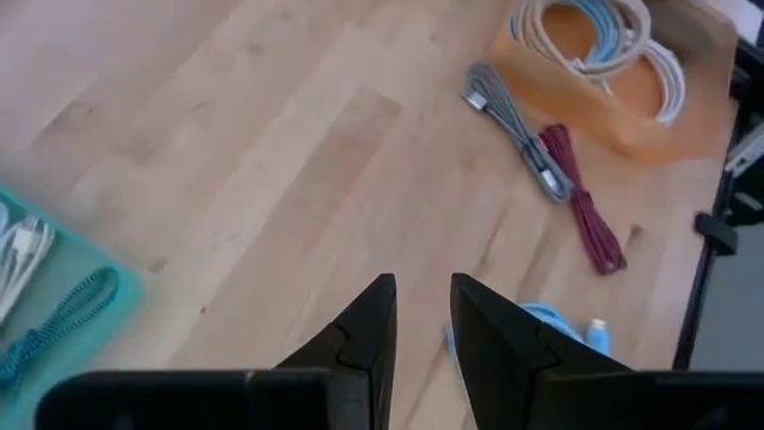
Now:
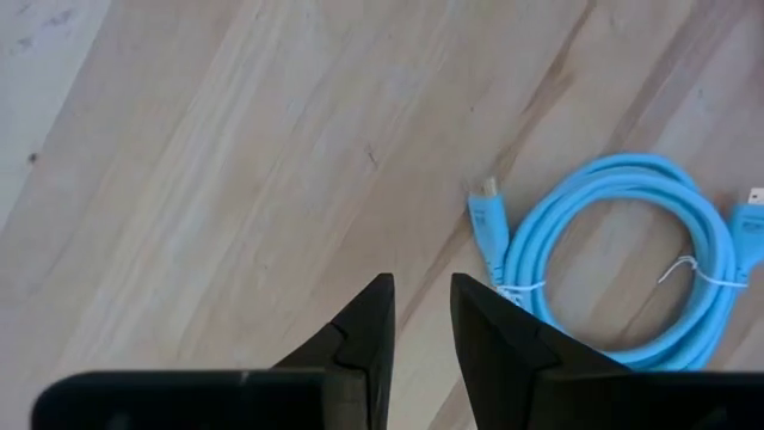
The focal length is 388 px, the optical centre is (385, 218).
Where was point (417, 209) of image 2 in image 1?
[417, 337]
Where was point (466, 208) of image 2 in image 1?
[444, 337]
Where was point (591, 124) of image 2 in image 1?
[505, 288]
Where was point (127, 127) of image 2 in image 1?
[259, 292]
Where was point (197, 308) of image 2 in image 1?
hidden
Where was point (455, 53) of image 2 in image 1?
[432, 253]
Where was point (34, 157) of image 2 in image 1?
[204, 309]
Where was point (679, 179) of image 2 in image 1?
[556, 316]
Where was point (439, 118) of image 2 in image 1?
[427, 286]
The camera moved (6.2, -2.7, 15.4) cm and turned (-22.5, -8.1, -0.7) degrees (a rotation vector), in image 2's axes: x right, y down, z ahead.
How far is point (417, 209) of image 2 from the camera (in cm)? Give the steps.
Same point in image 1: (417, 337)
Lens distortion: small
Without the rotation = (417, 337) rotated by (22.5, 8.1, 0.7) degrees = (471, 182)
Parallax in x = 471 - 417 = 54 px
Pixels from centre = 471 - 385 = 86 px
Depth = (focal length × move right - pixels from centre × move ahead) / parallax = (388 × 6.2 - 86 × 15.4) / 54 = (2405.6 - 1324.4) / 54 = 1081.2 / 54 = 20.0 cm
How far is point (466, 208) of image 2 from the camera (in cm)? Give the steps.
Same point in image 1: (444, 337)
Lens distortion: small
Without the rotation = (444, 337) rotated by (22.5, 8.1, 0.7) degrees = (498, 183)
Parallax in x = 498 - 466 = 32 px
Pixels from centre = 498 - 385 = 113 px
Depth = (focal length × move right - pixels from centre × move ahead) / parallax = (388 × 6.2 - 113 × 15.4) / 32 = (2405.6 - 1740.2) / 32 = 665.4 / 32 = 20.8 cm
